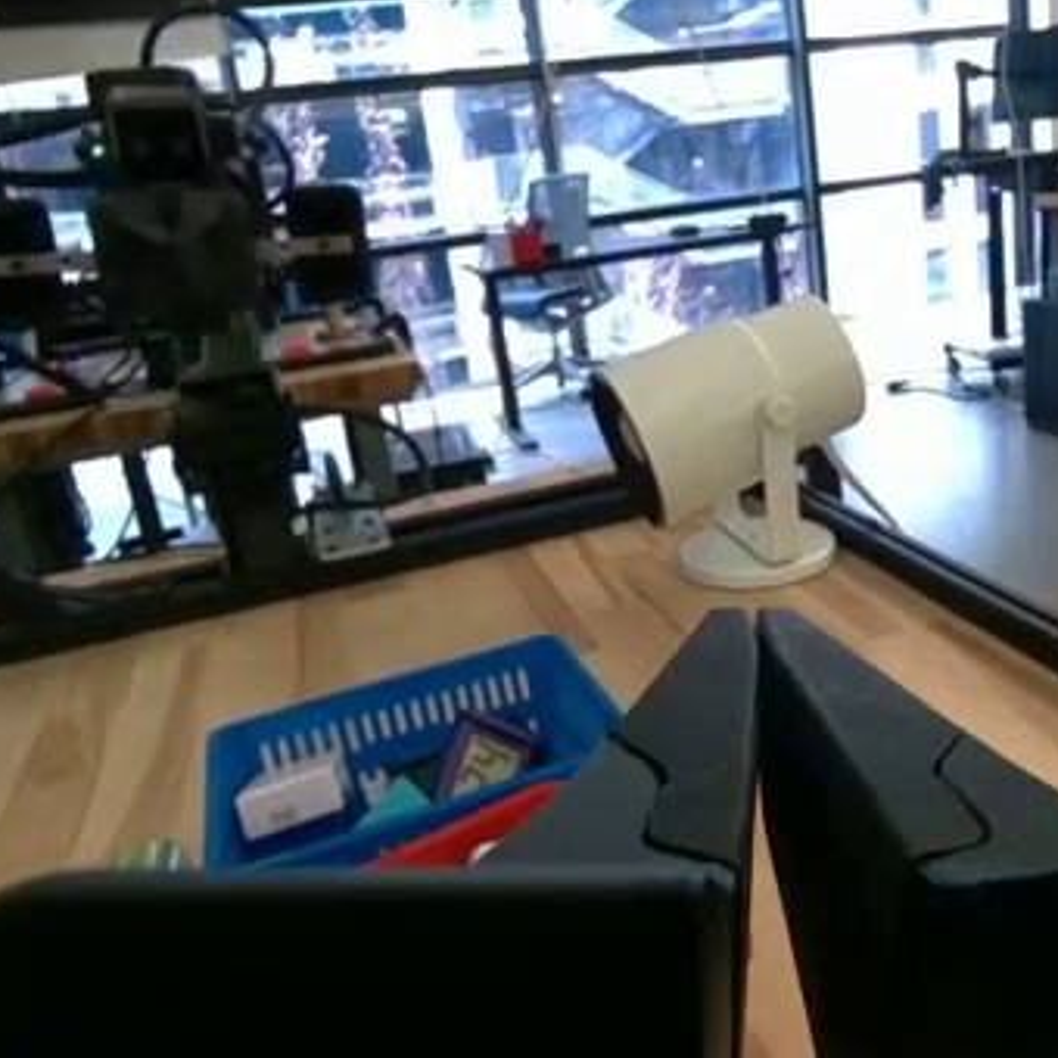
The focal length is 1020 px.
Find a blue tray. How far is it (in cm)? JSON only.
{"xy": [524, 683], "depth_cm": 46.0}
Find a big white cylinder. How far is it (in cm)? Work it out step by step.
Position in the image: (695, 387)
Endpoints: (613, 454), (853, 358)
Size in the image = √((853 - 613)² + (454 - 358)²) = 258 px
Physical size ≈ 16.1 cm
Distance = focal length · physical size / size in the image = 1020 · 16.1 / 258 = 63.7 cm
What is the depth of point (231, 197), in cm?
50.0
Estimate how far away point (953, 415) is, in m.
3.957
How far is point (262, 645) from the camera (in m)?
0.639
